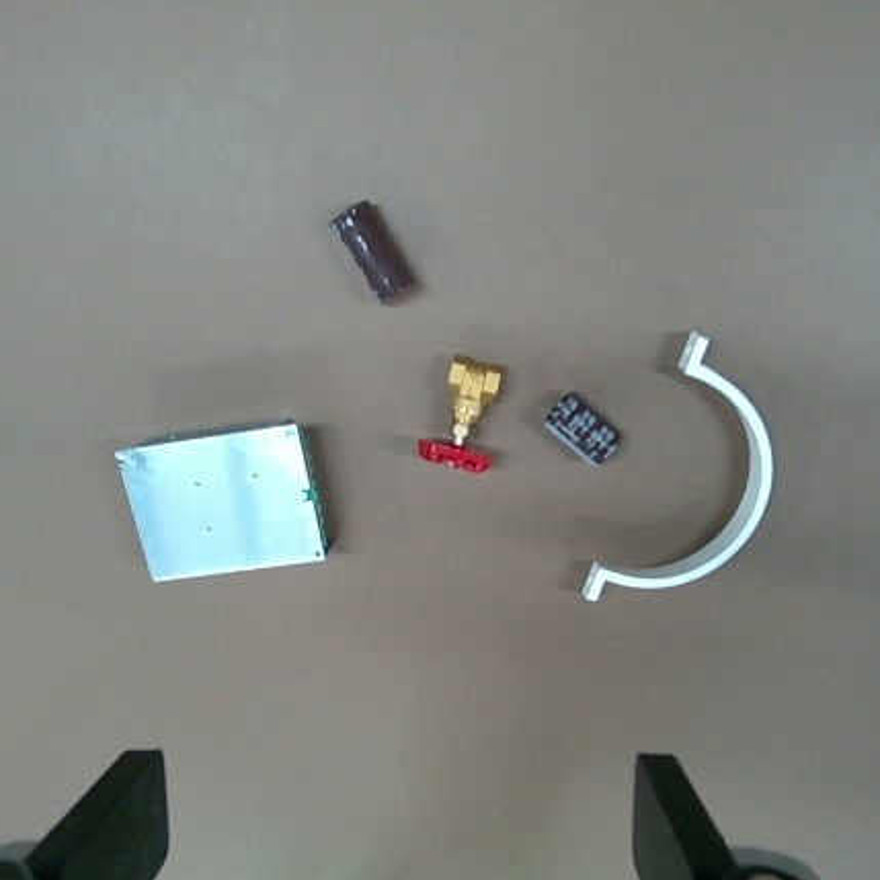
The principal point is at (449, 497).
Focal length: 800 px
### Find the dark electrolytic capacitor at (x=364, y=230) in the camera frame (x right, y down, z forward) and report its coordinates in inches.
-2.2, -6.7, 19.9

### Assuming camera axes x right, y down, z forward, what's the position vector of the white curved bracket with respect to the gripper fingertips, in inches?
8.2, -1.3, 15.3

